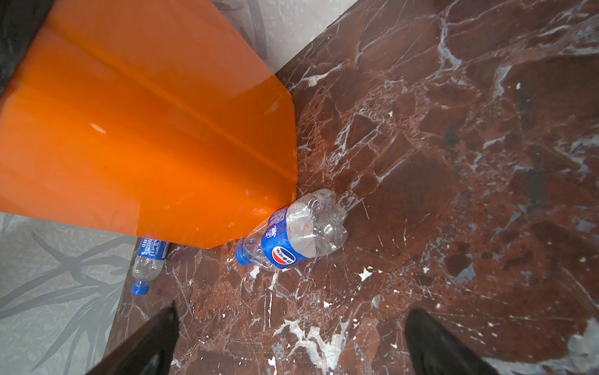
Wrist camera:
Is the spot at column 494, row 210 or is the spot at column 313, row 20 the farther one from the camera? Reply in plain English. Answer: Looks like the spot at column 313, row 20.
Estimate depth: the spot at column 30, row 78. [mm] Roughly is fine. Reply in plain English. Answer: Depth: 125 mm.
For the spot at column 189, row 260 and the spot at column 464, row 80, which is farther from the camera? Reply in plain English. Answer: My answer is the spot at column 189, row 260.
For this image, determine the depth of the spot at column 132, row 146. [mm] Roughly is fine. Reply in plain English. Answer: Close to 170 mm.
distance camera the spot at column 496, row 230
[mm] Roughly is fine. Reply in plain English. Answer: Its depth is about 175 mm.
